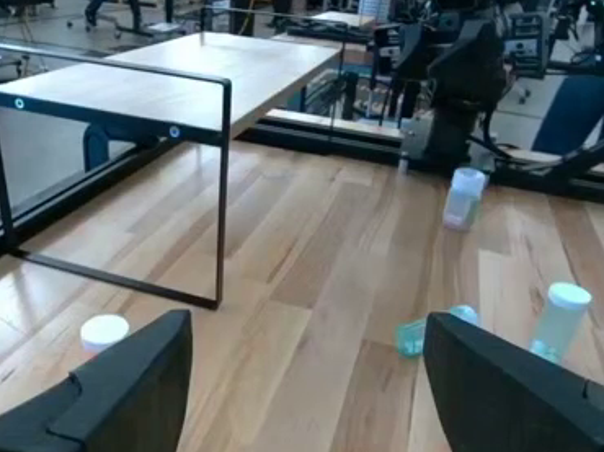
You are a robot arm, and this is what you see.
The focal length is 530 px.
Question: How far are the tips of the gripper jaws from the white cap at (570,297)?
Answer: 310mm

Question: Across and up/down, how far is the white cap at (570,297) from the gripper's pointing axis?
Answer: 190mm right / 98mm down

